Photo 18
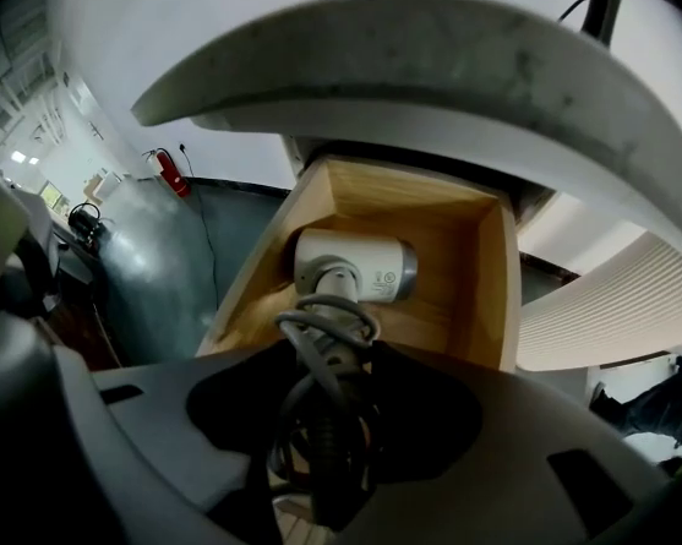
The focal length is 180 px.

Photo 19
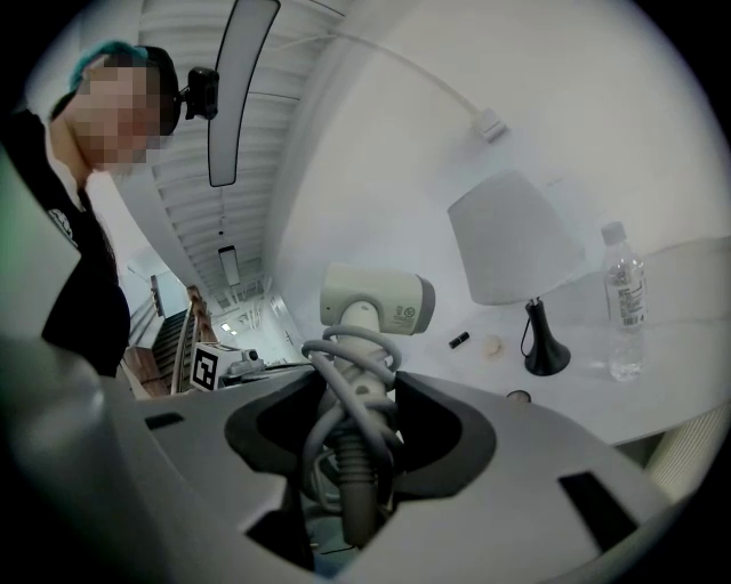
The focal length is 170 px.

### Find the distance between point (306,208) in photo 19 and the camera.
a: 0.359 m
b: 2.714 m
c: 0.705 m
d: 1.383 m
d

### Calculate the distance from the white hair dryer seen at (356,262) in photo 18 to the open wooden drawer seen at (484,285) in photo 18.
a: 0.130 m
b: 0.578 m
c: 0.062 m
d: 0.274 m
a

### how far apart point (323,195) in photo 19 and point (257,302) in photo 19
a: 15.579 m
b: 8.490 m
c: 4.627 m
c

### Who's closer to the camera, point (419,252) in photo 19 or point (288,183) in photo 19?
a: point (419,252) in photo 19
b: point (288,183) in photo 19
a

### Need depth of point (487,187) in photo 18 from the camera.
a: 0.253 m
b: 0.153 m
b

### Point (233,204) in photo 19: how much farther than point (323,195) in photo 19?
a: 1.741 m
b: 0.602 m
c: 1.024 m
b

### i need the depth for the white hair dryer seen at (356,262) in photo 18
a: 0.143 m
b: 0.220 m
a

